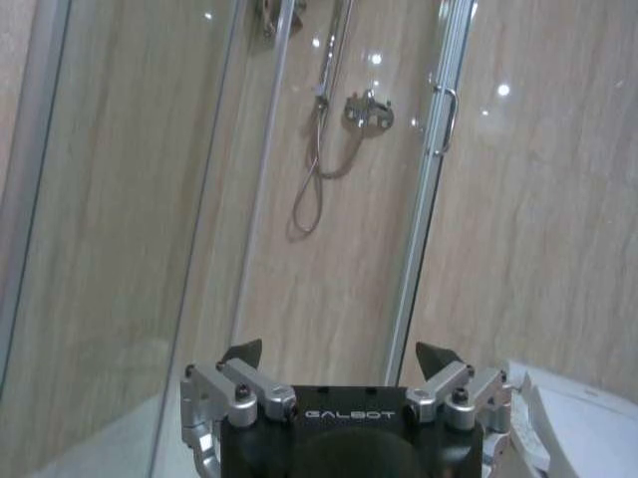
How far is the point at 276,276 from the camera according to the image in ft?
4.781

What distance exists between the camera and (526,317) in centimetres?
132.3

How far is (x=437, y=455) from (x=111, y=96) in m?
0.880

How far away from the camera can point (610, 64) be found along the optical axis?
4.266ft

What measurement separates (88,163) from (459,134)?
4.186 feet

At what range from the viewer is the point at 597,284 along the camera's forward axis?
4.244 ft

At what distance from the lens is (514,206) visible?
134.6cm

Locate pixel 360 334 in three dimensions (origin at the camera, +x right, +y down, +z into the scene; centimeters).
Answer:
(15.4, 30.4, 139.2)

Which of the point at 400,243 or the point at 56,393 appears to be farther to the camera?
the point at 400,243

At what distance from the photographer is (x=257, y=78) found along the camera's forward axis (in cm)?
149.4

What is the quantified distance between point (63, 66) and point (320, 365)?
3.738 ft

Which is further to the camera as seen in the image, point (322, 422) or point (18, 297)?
point (18, 297)

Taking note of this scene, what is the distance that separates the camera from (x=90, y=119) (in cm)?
75.4

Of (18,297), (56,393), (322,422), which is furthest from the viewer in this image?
(56,393)

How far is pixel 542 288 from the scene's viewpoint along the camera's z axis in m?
1.320

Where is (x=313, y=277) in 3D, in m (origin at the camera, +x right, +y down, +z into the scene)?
(-0.048, 0.124, 1.434)

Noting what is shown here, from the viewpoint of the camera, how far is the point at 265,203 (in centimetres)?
147.1

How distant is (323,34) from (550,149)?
1035mm

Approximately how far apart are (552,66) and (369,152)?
31.00 inches

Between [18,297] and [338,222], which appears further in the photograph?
[338,222]

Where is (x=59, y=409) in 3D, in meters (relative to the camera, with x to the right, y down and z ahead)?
(-0.652, 0.315, 0.789)

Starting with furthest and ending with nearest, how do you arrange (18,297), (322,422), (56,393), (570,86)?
(570,86)
(56,393)
(18,297)
(322,422)

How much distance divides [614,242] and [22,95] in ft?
6.269
